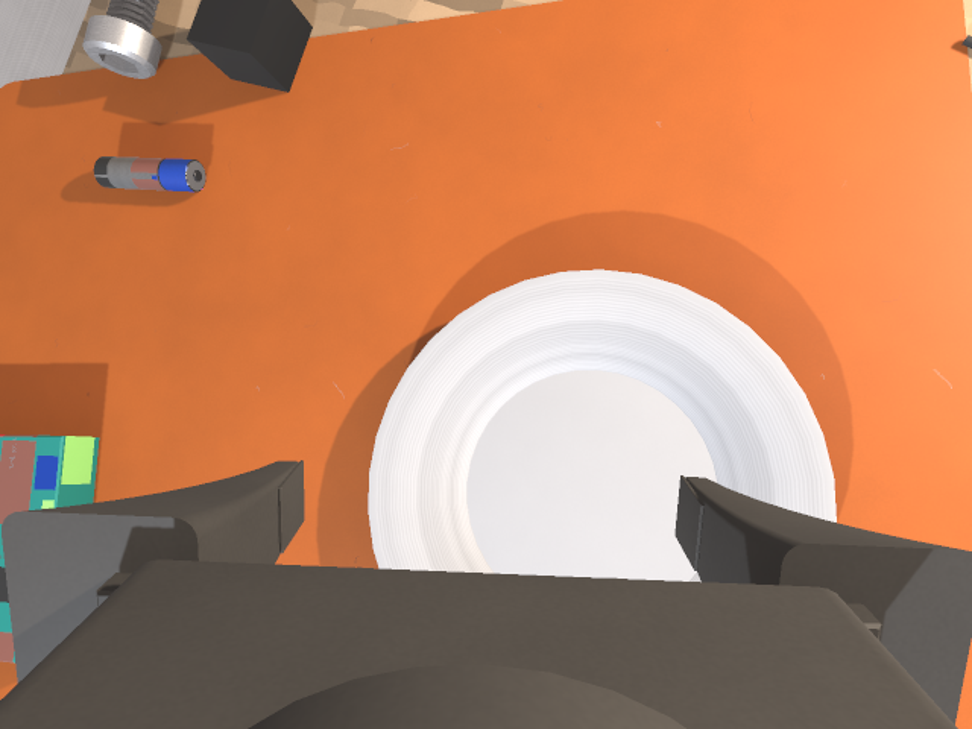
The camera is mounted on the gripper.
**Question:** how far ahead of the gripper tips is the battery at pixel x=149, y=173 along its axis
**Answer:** ~18.2 cm

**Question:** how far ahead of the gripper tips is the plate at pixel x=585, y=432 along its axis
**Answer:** ~11.3 cm

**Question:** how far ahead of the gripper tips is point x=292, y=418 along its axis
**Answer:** ~14.4 cm

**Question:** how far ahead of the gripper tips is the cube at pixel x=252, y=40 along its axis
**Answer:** ~16.7 cm

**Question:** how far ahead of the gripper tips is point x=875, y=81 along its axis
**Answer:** ~13.7 cm

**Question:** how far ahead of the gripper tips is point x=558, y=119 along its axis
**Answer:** ~16.1 cm

